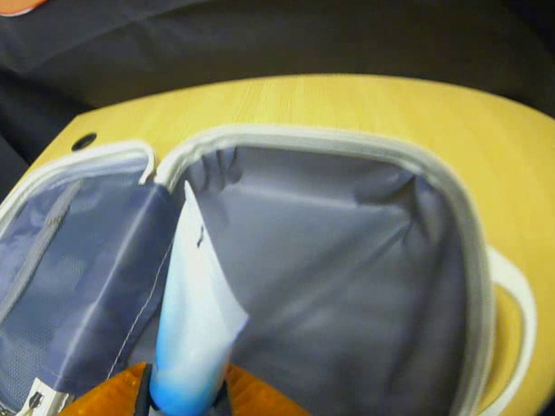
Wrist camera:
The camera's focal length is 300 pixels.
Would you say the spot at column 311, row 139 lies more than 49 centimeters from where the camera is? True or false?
false

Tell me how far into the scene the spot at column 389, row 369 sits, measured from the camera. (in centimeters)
14.4

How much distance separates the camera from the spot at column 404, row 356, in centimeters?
14.8

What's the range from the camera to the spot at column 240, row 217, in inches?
9.2

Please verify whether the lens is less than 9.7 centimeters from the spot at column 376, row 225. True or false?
false

